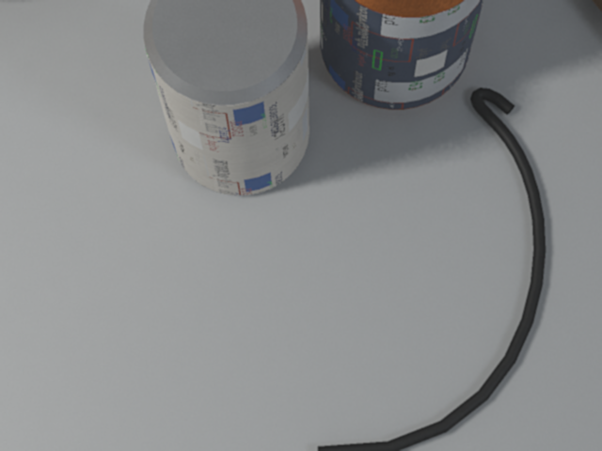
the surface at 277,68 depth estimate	53.8 cm
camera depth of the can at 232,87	53.6 cm
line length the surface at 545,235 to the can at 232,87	18.4 cm
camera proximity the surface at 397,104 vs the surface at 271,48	The surface at 271,48
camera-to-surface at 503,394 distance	62.1 cm
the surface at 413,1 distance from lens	55.9 cm
